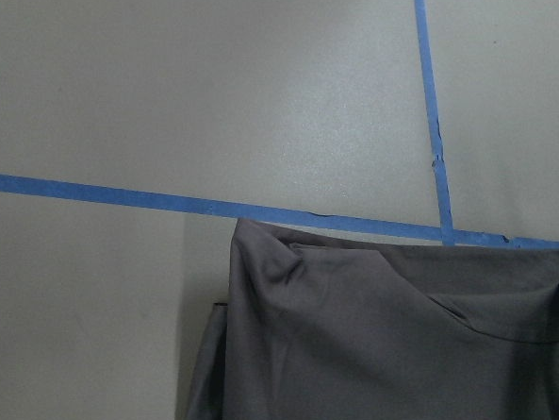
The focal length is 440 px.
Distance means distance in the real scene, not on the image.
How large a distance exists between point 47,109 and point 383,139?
0.739 feet

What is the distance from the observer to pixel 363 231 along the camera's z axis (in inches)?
11.59

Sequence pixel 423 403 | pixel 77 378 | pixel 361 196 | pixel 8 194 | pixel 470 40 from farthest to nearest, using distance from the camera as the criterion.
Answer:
1. pixel 470 40
2. pixel 361 196
3. pixel 423 403
4. pixel 8 194
5. pixel 77 378

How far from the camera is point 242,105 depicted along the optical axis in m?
0.302

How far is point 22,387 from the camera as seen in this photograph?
0.705ft

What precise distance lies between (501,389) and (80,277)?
0.267 metres

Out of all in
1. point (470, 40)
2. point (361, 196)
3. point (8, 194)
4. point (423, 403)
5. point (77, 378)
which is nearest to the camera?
point (77, 378)

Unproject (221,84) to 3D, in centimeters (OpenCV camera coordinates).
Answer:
(-4.0, -8.6, 30.3)

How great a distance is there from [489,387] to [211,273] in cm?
19.2

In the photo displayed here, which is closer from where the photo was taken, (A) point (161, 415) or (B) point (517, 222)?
(A) point (161, 415)

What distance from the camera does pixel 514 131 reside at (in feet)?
1.193

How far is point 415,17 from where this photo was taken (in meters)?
0.376

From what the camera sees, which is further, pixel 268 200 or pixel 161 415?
pixel 268 200

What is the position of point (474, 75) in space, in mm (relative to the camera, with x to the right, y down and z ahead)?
(164, -114, 373)

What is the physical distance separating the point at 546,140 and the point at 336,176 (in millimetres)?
200

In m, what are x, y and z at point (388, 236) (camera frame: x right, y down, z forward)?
(0.074, 0.018, 0.299)

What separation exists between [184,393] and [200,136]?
0.510ft

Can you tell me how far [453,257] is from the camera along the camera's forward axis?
30.4cm

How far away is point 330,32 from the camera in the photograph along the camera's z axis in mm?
345

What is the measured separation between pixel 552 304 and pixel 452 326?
0.291 feet

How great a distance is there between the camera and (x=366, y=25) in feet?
1.175

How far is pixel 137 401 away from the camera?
0.226 m

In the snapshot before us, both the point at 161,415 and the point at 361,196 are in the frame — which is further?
the point at 361,196
